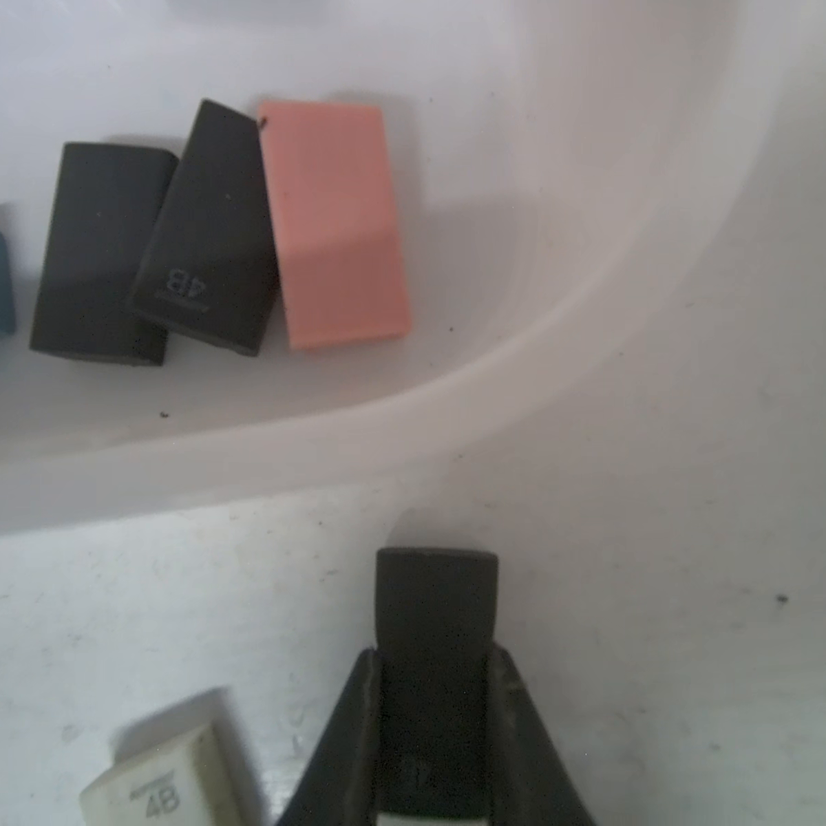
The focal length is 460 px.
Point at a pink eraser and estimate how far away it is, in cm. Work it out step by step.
Position in the image: (334, 223)
Opposite edges: (272, 227), (396, 209)
Span in pixels = sqrt((396 - 272)**2 + (227 - 209)**2) = 125 px
Real span ~ 2.5 cm
Depth = focal length * real span / span in pixels = 460 * 2.5 / 125 = 9.2 cm
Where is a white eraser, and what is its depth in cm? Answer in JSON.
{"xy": [167, 783], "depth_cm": 9.2}
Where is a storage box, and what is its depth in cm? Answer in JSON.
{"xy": [268, 442], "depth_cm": 10.7}
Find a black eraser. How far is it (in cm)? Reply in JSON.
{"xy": [438, 595], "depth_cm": 8.9}
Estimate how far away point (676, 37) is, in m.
0.11
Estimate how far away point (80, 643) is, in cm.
10.4
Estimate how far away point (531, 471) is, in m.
0.10
